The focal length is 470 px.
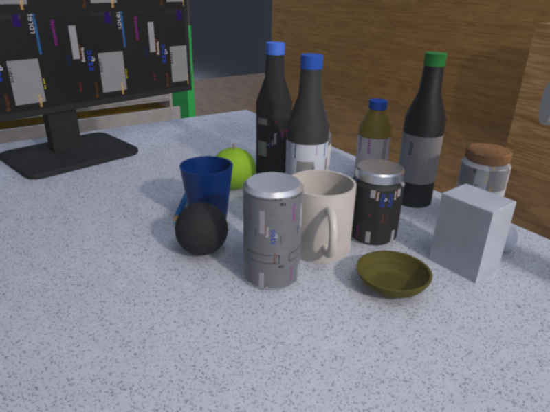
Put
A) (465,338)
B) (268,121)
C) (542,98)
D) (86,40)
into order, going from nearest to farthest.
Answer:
1. (465,338)
2. (542,98)
3. (268,121)
4. (86,40)

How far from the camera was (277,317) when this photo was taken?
0.49m

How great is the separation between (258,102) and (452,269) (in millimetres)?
397

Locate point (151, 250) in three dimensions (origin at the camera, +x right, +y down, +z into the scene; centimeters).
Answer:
(-16.0, 5.8, 60.3)

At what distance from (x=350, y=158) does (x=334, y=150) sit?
5.2 cm

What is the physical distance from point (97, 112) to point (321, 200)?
1893 mm

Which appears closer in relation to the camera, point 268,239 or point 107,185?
point 268,239

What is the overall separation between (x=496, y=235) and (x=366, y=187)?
0.530 feet

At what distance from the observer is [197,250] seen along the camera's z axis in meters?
0.57

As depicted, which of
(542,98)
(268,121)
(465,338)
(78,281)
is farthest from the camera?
(268,121)

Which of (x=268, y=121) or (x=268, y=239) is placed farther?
(x=268, y=121)

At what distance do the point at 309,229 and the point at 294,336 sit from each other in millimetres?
147

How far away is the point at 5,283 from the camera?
0.53 metres

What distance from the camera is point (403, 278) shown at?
21.73 inches

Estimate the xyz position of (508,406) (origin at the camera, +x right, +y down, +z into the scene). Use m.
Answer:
(0.196, 0.169, 0.392)

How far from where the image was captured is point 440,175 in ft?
9.11

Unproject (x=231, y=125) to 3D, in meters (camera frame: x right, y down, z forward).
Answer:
(-0.106, -0.197, 1.135)

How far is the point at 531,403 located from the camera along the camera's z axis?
0.40 m

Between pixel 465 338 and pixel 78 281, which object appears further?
pixel 78 281

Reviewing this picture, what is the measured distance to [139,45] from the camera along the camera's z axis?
0.95 meters

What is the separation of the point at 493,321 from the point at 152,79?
31.60 inches

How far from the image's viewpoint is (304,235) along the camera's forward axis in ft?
1.89

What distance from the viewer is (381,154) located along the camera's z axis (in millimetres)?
783
